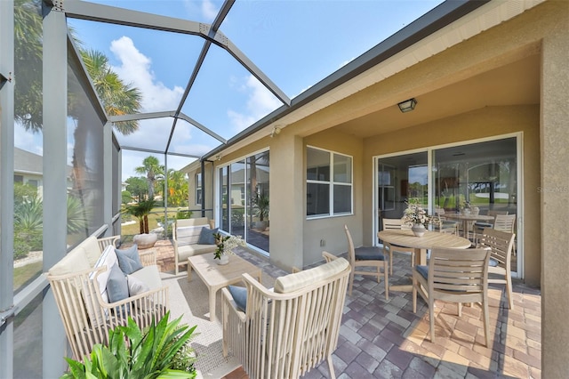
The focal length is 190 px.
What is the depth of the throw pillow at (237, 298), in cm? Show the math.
Opposite edges: (231, 285), (245, 311)
Real size ≈ 26.1 cm
Apparent size = √((245 − 231)² + (311 − 285)²) = 30 px
Depth = focal length × real size / apparent size = 190 × 26.1 / 30 = 165.3 cm
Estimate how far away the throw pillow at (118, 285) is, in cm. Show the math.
Opposite edges: (114, 263), (118, 301)
Real size ≈ 37.1 cm
Apparent size = √((118 − 114)² + (301 − 263)²) = 38 px
Depth = focal length × real size / apparent size = 190 × 37.1 / 38 = 185.5 cm
